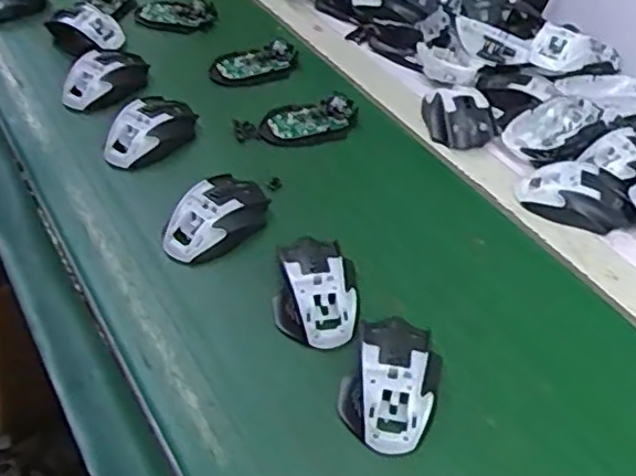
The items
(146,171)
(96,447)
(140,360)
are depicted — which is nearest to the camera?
(96,447)

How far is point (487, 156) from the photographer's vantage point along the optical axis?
76.1 centimetres

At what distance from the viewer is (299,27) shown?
952 mm

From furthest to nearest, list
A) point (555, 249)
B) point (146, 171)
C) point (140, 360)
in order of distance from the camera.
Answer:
point (146, 171)
point (555, 249)
point (140, 360)

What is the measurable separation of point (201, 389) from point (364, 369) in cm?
13.5

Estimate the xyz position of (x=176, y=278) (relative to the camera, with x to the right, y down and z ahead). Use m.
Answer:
(-0.134, 0.039, 0.623)

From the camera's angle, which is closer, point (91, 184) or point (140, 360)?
point (140, 360)

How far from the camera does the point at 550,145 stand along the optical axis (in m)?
0.74

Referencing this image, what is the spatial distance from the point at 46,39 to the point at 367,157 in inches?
18.56

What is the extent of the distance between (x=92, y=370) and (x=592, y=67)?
2.211ft

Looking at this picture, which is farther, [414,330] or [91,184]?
[91,184]

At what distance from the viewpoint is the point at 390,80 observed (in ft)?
2.84

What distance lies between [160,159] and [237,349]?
27.1cm

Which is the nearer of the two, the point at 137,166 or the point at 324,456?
the point at 324,456

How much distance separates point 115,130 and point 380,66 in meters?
0.37

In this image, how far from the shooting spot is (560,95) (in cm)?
78.6

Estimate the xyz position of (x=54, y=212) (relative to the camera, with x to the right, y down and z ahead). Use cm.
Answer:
(-27.3, -2.6, 68.3)

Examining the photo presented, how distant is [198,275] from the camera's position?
0.63 metres

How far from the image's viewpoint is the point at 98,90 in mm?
805

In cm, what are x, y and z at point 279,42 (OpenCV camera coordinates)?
(-5.0, -25.3, 86.2)

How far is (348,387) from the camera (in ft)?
1.78

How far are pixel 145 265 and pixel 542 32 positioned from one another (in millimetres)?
545

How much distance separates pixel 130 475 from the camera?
0.48 m
